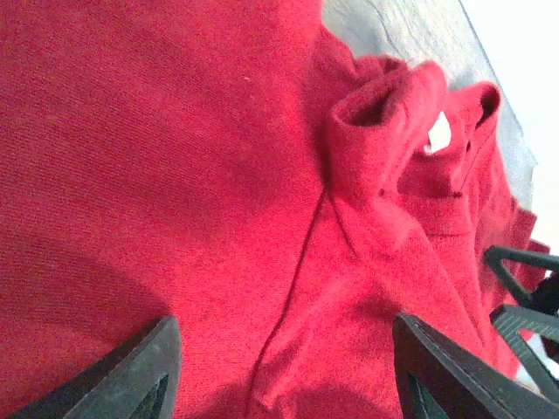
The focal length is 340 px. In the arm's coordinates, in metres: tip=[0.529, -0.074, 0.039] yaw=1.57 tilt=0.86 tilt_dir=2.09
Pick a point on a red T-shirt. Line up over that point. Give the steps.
Red T-shirt: pixel (214, 170)
Going straight down, the gripper lands at: (232, 315)
Gap right in the picture ≈ -0.006 m
Gap up in the picture ≈ 0.048 m
Picture right, in the arm's axes = (cos(yaw), sin(yaw)) = (cos(1.57), sin(1.57)) = (0.001, 1.000)
Picture up, in the arm's axes = (-sin(yaw), cos(yaw)) = (-1.000, 0.001)
Move = gap right · picture right + gap up · picture up = -0.006 · (0.001, 1.000) + 0.048 · (-1.000, 0.001) = (-0.048, -0.006) m
New position = tip + move = (0.529, -0.074) + (-0.048, -0.006) = (0.481, -0.080) m
Distance to move = √((-0.048)² + (-0.006)²) = 0.048 m
Lined up already (within 0.02 m)? 0.048 ≥ 0.02, so no
